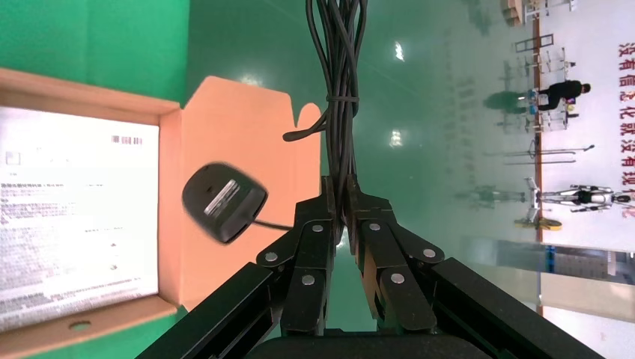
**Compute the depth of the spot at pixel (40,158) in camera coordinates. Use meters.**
Roughly 0.318 m.

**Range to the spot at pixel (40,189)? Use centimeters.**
Roughly 31.8 cm.

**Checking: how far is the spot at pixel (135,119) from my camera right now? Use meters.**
Roughly 0.382 m.

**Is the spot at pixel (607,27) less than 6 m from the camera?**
Yes.

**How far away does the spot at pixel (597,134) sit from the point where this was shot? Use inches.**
Roughly 137.1 in.

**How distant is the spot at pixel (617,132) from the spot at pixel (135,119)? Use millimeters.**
Roughly 4522 mm.

